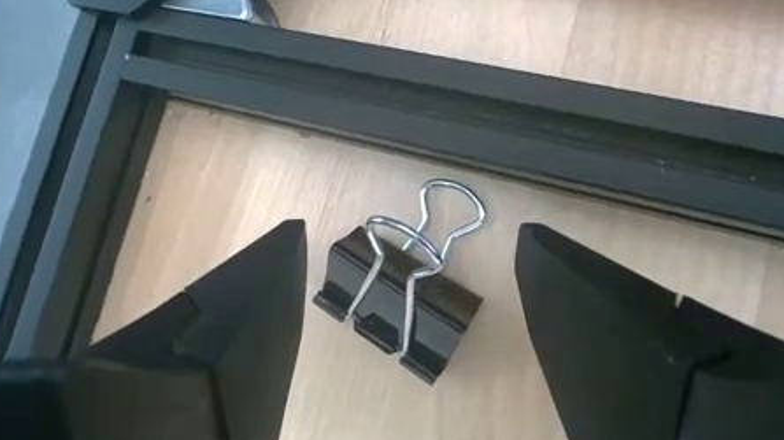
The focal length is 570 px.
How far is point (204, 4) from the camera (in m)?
0.13
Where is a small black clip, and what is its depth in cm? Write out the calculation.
Position in the image: (411, 312)
Edges: (367, 338), (470, 190)
Apparent size = √((470 − 367)² + (338 − 190)²) = 180 px
Physical size ≈ 3.8 cm
Distance = focal length × physical size / apparent size = 570 × 3.8 / 180 = 12.0 cm
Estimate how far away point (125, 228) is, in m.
0.15
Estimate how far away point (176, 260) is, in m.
0.14
